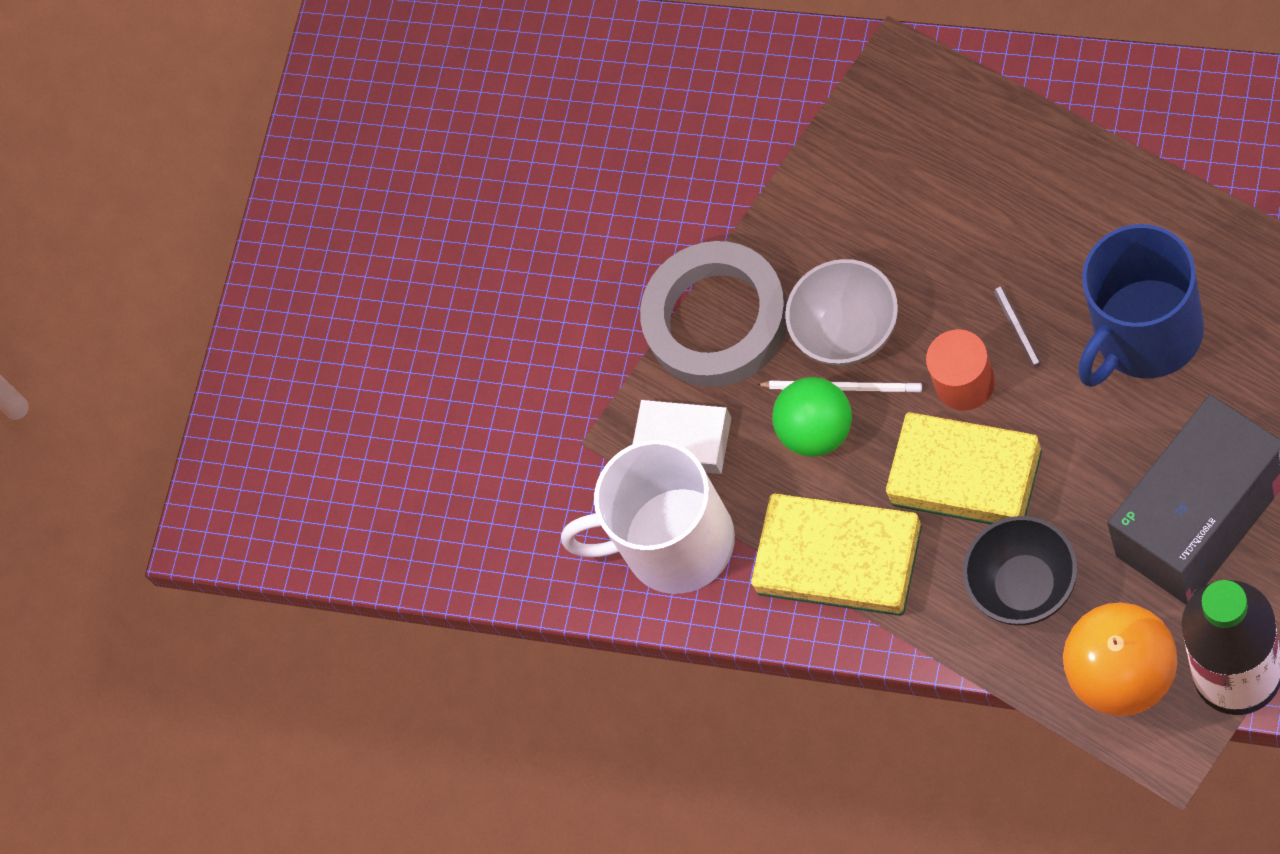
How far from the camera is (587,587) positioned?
2.542m

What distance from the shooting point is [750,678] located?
3403 millimetres

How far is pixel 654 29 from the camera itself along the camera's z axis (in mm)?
2710

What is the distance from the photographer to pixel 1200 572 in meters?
2.401

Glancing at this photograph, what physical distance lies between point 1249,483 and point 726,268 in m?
0.460

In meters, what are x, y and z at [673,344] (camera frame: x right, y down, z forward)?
(0.026, -0.064, 2.574)

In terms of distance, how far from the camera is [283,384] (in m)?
2.665

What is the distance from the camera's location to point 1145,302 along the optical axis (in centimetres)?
252.2

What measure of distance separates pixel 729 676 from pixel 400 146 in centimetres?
88.9

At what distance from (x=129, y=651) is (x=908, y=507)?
1.317 meters

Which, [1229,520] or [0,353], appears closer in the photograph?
[1229,520]

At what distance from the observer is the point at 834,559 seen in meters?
2.478

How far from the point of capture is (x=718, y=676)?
3.411 metres

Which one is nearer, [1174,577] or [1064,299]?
[1174,577]

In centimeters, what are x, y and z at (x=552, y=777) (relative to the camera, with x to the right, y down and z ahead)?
(-9.0, 36.0, 341.1)

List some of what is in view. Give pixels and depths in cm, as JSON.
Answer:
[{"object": "ball", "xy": [812, 416], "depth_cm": 248.9}, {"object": "mug", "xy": [1140, 304], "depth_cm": 252.2}]

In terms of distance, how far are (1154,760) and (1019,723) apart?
0.930m
